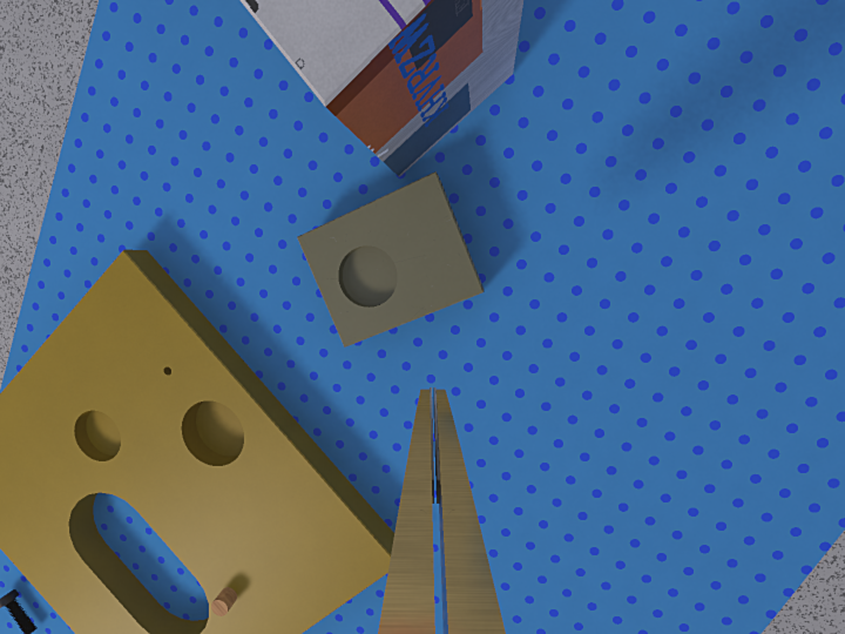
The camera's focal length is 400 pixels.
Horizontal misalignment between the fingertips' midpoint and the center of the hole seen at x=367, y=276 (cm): 4.9 centimetres
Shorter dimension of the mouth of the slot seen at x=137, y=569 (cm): 5.0 centimetres
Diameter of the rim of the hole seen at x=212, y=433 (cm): 3.3 centimetres
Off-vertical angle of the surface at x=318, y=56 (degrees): 90 degrees
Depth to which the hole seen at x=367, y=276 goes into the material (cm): 0.5 centimetres
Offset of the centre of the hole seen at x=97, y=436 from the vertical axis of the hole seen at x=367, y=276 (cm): 16.7 centimetres
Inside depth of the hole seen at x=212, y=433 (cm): 1.0 centimetres
